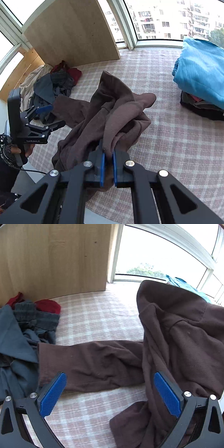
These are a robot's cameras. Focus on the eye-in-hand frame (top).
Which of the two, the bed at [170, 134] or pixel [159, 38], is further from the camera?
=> Pixel [159, 38].
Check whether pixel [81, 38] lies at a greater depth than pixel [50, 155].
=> Yes.
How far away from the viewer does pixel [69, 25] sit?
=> 34.7 cm.
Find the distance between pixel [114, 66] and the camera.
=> 44.8 cm.
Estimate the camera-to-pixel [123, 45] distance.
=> 48.7 cm.
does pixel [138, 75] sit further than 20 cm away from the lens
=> Yes.
